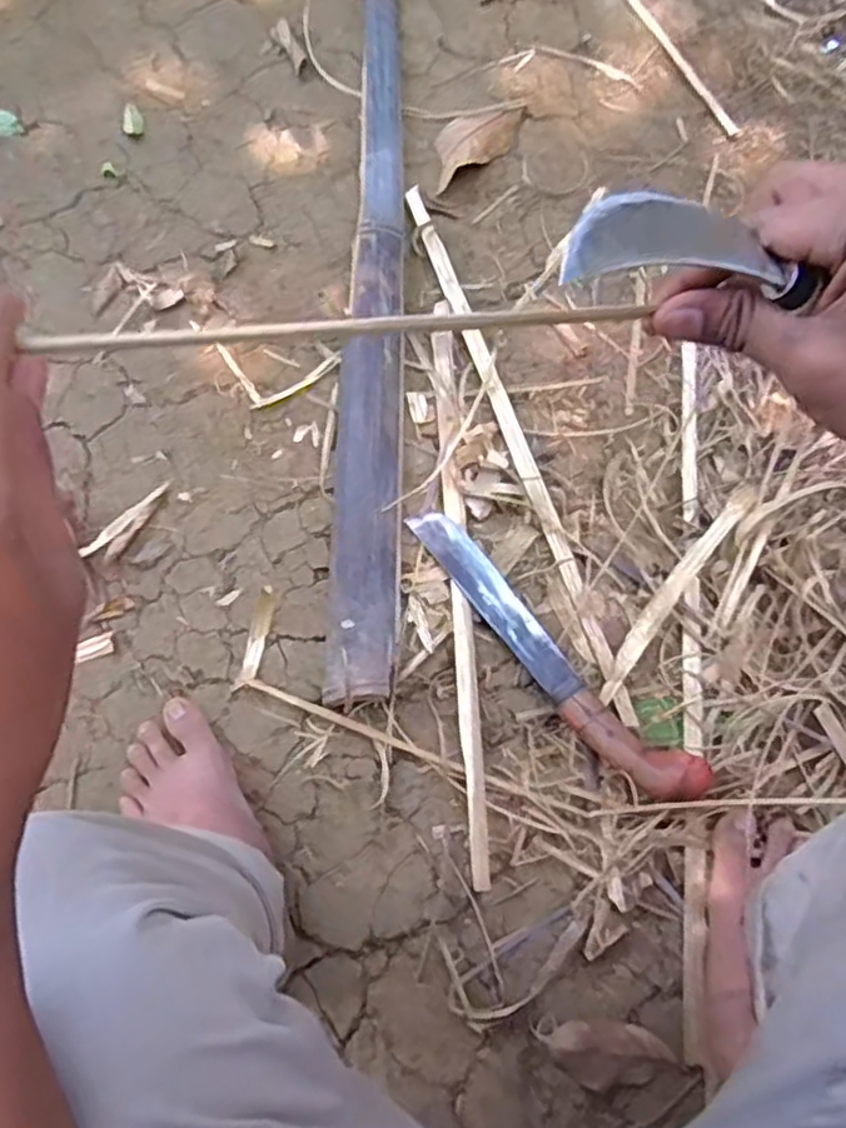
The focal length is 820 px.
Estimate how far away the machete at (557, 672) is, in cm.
72.1
